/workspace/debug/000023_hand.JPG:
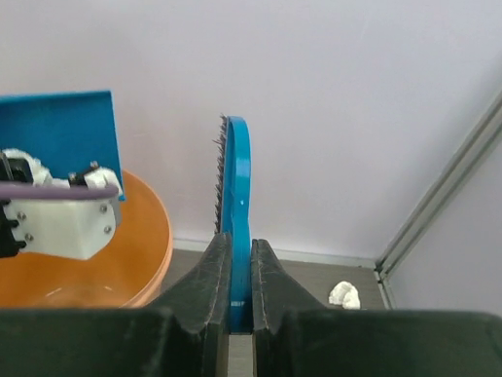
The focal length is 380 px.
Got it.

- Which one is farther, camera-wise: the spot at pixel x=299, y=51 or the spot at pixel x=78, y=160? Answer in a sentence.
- That would be the spot at pixel x=299, y=51.
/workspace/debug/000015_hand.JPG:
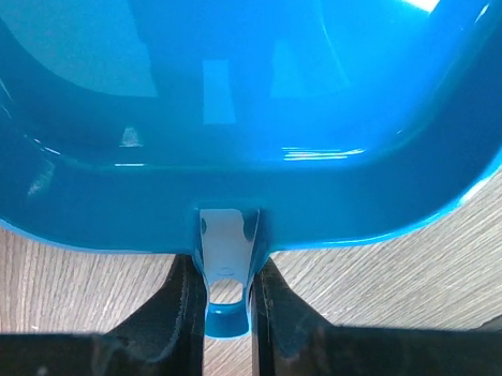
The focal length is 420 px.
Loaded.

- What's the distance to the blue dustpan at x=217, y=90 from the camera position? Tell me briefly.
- Estimated at 10.2 cm.
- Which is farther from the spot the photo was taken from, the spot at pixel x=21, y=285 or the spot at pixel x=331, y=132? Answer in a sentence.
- I'd go with the spot at pixel x=21, y=285.
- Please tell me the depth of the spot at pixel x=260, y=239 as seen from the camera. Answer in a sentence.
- The depth is 11.2 cm.
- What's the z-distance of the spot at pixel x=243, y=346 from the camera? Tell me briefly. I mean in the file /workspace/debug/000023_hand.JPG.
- 59.1 cm.
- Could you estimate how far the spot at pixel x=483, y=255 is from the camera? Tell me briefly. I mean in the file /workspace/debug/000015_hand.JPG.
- Approximately 16.7 cm.
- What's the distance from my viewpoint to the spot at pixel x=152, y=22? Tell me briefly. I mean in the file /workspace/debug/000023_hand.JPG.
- 47.3 cm from the camera.
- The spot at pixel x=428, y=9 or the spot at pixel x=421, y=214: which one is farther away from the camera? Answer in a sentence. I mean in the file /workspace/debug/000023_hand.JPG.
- That would be the spot at pixel x=421, y=214.
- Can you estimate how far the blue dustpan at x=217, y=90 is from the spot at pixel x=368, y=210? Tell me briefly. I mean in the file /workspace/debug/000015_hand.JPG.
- ~4.8 cm
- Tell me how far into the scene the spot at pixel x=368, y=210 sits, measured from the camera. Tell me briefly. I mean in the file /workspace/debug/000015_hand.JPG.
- About 10.8 cm from the camera.
